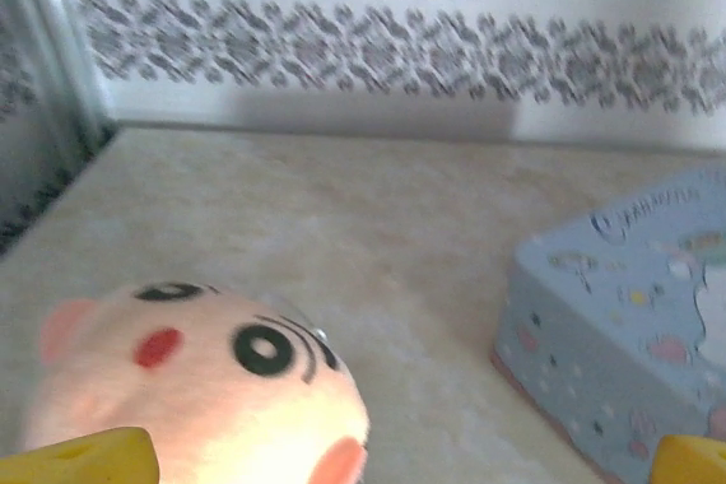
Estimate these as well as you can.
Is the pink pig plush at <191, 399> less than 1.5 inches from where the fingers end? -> No.
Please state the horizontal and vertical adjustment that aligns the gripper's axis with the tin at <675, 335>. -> 10.7 centimetres right and 3.5 centimetres down.
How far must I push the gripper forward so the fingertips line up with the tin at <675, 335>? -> ~9.7 centimetres.
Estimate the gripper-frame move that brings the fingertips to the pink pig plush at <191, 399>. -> 6.4 centimetres left, 2.8 centimetres down and 4.9 centimetres forward.
